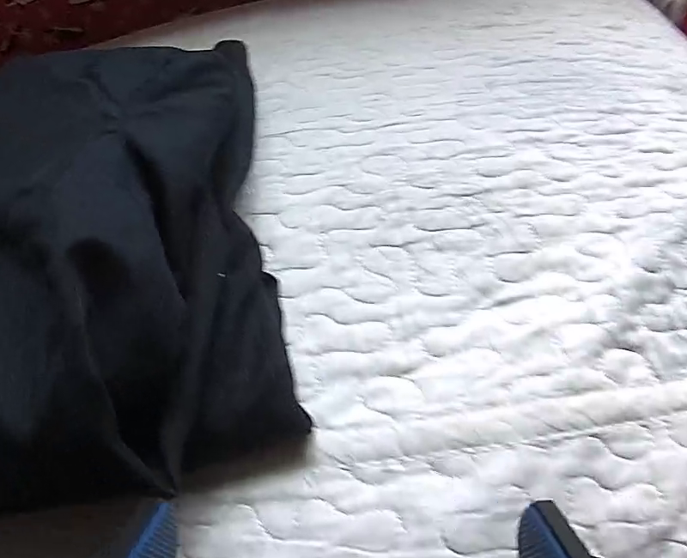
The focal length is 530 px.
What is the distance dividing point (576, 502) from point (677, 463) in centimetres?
4.3

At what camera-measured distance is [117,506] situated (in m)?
0.181

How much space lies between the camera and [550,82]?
301mm

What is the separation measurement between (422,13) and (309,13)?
0.322ft

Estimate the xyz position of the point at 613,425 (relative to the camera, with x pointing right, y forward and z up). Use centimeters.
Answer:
(9.7, 16.5, -4.9)

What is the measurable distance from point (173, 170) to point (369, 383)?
11.1cm

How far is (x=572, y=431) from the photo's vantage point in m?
0.167

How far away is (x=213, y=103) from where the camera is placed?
251mm

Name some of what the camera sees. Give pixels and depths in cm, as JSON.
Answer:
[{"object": "garment", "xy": [75, 308], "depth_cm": 13.5}]

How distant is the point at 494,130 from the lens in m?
0.270

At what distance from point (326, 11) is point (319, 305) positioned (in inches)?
12.48

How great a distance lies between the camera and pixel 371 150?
0.891 feet

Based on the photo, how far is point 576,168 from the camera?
244mm

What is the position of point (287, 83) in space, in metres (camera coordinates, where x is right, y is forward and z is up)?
(-0.036, 0.333, 0.131)

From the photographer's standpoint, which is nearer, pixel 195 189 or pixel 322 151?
pixel 195 189

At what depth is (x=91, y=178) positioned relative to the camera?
0.174m

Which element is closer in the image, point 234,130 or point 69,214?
point 69,214

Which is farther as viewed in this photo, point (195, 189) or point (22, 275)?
point (195, 189)
